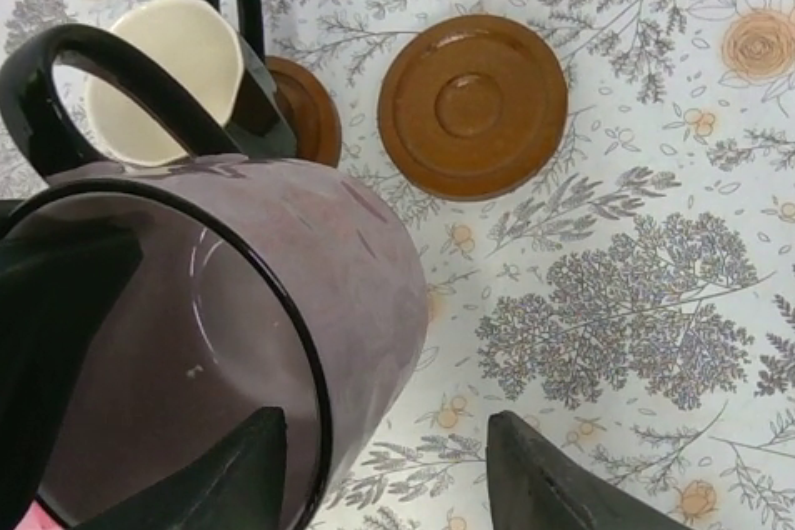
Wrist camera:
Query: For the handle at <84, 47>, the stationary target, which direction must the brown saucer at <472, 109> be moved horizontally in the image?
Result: left
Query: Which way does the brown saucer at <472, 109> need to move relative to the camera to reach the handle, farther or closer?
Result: closer
